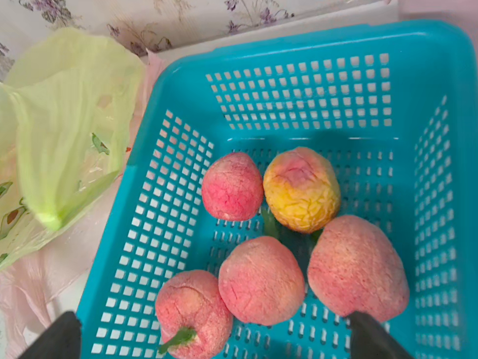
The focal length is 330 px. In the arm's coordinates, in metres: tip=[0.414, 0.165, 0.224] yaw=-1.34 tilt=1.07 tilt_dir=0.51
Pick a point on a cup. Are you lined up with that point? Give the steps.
Cup: at (464, 1)
Going straight down, the gripper lands at: (333, 350)
Gap right in the picture ≈ 0.143 m
Gap up in the picture ≈ 0.206 m
Picture right, in the arm's axes = (cos(yaw), sin(yaw)) = (cos(-1.34), sin(-1.34)) = (0.229, -0.973)
Picture up, in the arm's axes = (-sin(yaw), cos(yaw)) = (0.973, 0.229)
Move = gap right · picture right + gap up · picture up = 0.143 · (0.229, -0.973) + 0.206 · (0.973, 0.229) = (0.233, -0.092) m
New position = tip + move = (0.414, 0.165) + (0.233, -0.092) = (0.647, 0.073) m
Length of the move = √(0.233² + (-0.092)²) = 0.251 m
Lined up (within 0.02 m)? 0.251 ≥ 0.02, so no
